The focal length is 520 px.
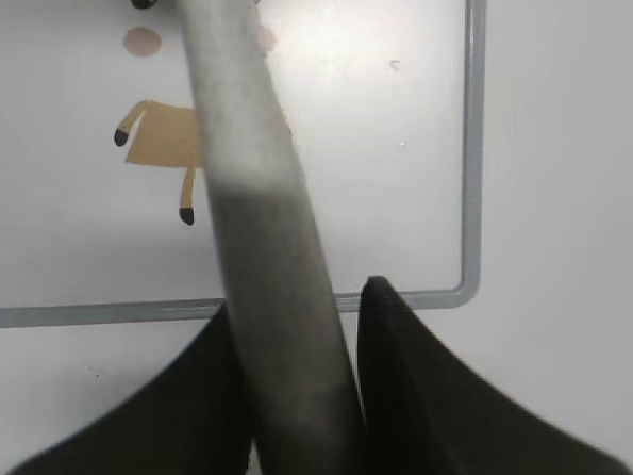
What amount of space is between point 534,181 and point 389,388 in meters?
0.073

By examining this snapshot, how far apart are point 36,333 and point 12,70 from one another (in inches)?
3.01

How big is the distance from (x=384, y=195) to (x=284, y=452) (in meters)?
0.069

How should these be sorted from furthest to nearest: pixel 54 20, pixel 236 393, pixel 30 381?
pixel 30 381
pixel 54 20
pixel 236 393

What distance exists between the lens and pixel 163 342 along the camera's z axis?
0.156 m

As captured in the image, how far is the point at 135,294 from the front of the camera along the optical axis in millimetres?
148

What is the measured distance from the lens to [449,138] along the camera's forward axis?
5.13 inches

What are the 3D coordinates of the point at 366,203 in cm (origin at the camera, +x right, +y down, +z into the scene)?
(1.3, -0.9, 13.5)

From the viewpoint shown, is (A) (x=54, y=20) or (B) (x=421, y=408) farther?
(A) (x=54, y=20)

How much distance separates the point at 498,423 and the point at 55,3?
13.6cm

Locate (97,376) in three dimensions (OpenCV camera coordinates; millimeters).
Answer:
(-66, 42, 162)

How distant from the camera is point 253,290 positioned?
90 mm

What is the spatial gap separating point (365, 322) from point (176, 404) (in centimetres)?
4.5

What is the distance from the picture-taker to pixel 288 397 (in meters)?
0.089

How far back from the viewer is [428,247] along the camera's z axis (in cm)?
13.8

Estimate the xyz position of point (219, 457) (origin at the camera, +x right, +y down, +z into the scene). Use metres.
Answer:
(-0.013, 0.029, 0.070)

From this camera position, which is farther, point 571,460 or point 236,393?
point 236,393

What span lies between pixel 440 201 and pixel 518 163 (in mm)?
22

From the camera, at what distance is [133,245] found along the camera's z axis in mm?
144

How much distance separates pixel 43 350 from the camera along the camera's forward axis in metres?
0.162

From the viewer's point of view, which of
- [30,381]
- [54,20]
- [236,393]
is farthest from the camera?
[30,381]

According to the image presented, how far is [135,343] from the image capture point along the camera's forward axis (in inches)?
6.17

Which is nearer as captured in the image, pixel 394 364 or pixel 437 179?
pixel 394 364
